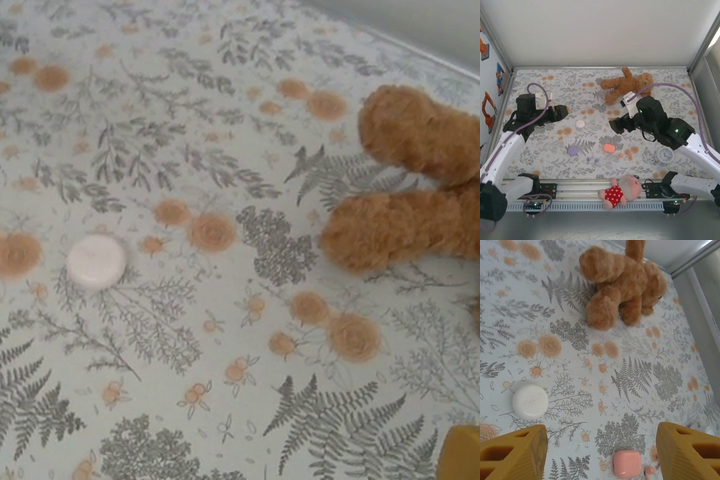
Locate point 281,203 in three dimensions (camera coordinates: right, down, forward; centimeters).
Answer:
(3.7, -3.3, 48.2)

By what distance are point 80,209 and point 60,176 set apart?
0.04 metres

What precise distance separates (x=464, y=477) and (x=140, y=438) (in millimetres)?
310

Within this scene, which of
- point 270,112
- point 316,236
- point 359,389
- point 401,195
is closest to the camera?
point 359,389

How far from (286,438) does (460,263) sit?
0.705 feet

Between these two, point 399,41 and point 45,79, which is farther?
point 399,41

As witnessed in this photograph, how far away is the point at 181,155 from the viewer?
0.50m

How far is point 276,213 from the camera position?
0.47 m

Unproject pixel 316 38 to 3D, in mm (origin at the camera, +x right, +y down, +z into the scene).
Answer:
(85, -227, 607)

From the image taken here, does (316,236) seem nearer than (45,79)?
Yes

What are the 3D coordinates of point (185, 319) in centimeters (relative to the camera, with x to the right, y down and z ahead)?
(-4.5, 6.5, 41.3)

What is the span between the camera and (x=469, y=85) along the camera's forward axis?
579 millimetres

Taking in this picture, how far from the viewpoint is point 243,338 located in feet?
1.34

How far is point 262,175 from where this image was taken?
1.631 feet

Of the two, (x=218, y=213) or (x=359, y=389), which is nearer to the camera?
(x=359, y=389)

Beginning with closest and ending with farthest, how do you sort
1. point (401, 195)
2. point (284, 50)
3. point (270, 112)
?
point (401, 195) < point (270, 112) < point (284, 50)

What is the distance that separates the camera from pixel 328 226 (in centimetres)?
41.5

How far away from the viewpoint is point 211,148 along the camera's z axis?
51.0 centimetres

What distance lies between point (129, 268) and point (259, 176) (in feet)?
0.50

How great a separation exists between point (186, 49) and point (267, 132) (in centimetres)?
15.0

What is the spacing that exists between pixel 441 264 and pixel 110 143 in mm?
324

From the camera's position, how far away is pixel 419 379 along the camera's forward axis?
1.321ft

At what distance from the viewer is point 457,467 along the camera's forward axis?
0.302 feet
